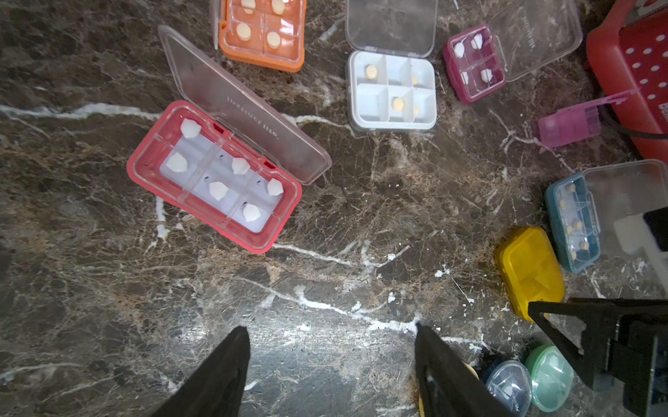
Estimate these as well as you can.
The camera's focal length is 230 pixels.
The red pillbox at (213, 177) is how far from the camera (inches)? Digits only.
=> 7.5
Give the 3D distance separating the spot at pixel (524, 214) and the red pillbox at (213, 177). Use inches. Digits only.
=> 14.3
Say whether the spot at pixel (524, 214) is located less than 30in from the camera that shot this.
=> Yes.
